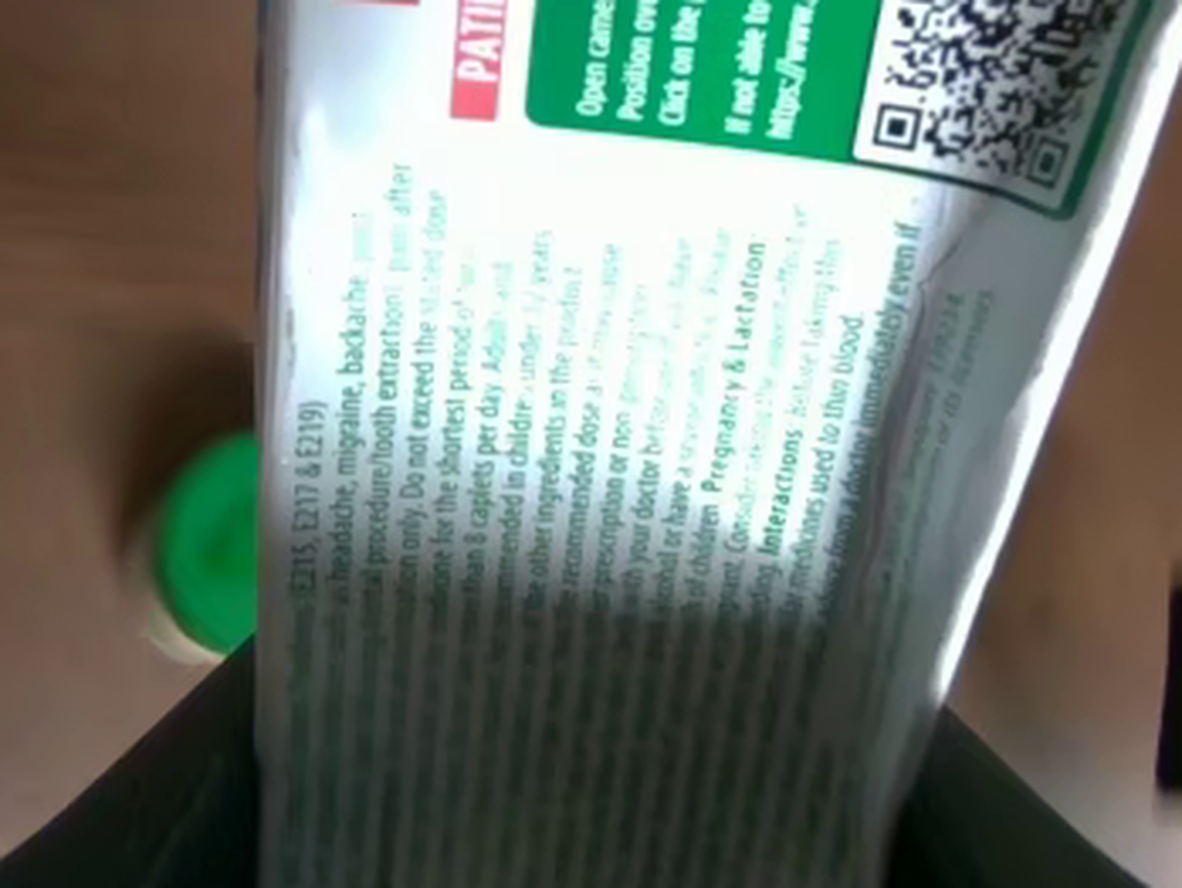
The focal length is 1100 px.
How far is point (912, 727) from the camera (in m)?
0.070
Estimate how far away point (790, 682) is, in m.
0.070
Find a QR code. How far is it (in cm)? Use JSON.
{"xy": [1010, 5], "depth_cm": 5.8}
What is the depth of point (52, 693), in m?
0.354
